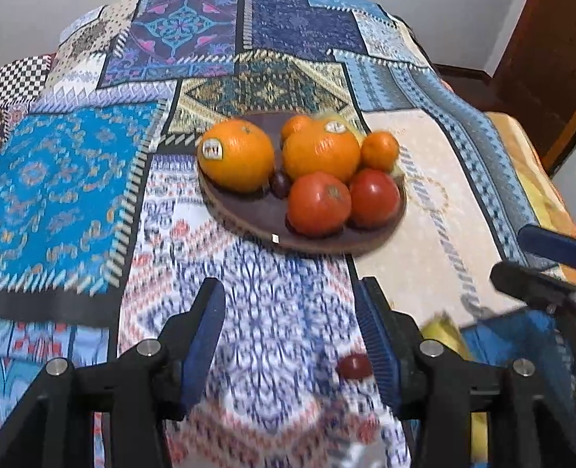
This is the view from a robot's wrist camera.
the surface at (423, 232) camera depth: 11.1 inches
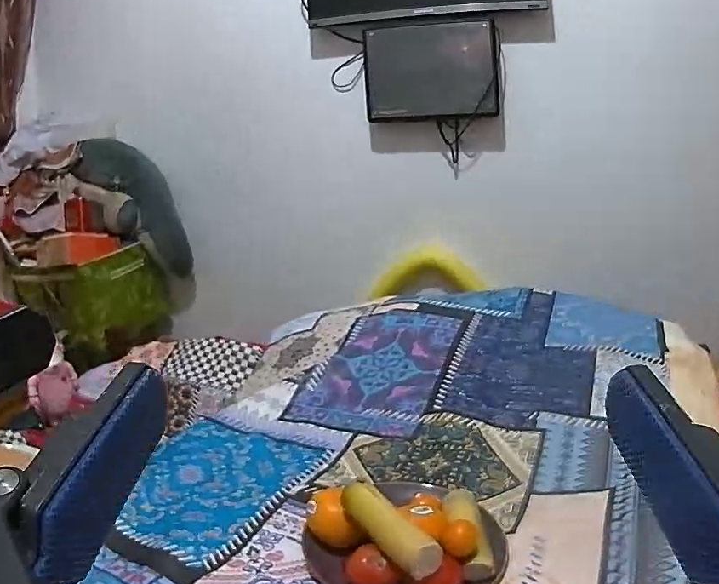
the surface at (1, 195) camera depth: 65.6 inches
